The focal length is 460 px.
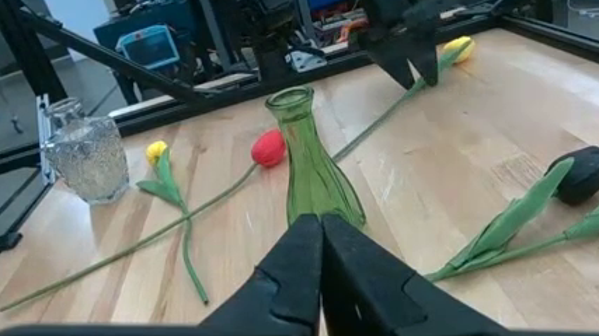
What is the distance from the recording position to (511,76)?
1.817 feet

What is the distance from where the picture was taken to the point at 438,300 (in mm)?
66

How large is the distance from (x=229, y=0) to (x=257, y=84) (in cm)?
208.8

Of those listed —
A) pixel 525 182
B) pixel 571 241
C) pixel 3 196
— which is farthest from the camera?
pixel 3 196

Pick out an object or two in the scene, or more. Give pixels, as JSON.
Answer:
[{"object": "clear glass vase", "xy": [89, 150]}]

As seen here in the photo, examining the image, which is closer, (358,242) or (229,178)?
(358,242)

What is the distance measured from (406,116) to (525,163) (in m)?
0.17

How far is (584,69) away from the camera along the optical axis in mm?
520

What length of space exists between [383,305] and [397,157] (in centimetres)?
40.6

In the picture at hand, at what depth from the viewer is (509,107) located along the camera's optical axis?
48.9 cm

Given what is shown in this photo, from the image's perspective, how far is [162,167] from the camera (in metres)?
0.54

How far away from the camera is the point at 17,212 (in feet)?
2.02

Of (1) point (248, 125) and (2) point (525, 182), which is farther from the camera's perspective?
(1) point (248, 125)

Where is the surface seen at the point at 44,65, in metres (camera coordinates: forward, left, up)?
(0.678, 0.399, 0.161)

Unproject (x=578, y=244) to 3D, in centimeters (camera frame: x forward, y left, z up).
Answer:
(30.2, -18.3, -5.0)

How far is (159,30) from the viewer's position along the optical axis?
2.48 metres

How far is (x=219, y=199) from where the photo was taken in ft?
1.58

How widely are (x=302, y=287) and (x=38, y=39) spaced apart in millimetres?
747
